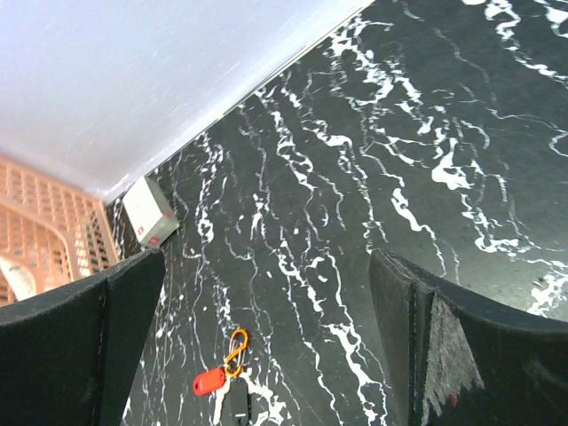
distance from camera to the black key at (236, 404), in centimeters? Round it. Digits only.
37

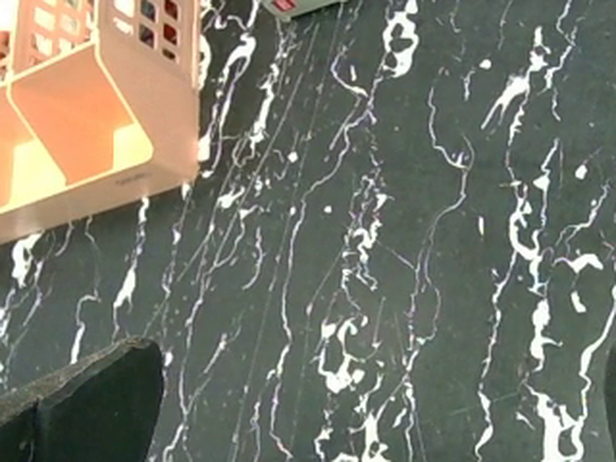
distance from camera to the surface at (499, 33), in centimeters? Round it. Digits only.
42

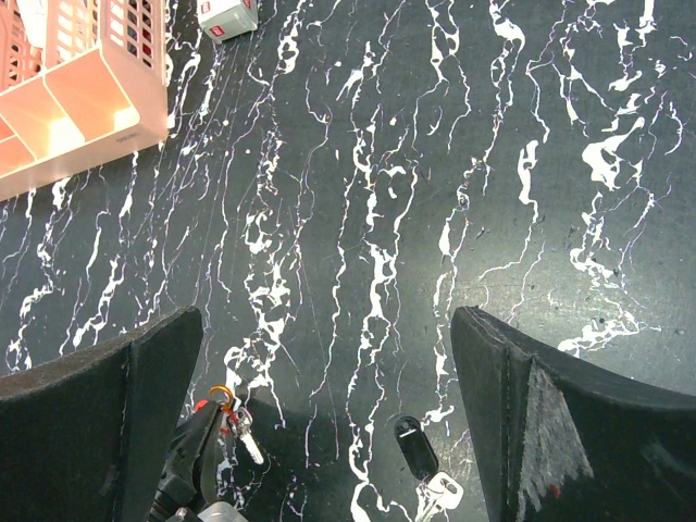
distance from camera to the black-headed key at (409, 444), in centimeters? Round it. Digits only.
34

